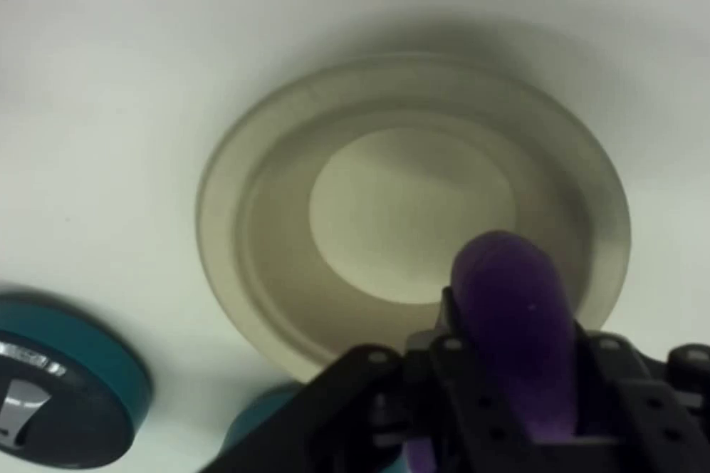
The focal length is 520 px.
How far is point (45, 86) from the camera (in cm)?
20.4
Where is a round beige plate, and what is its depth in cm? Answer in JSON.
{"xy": [406, 154], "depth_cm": 20.5}
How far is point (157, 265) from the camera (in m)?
0.251
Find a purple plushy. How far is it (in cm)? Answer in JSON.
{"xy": [507, 286], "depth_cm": 14.7}
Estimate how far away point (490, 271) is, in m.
0.152
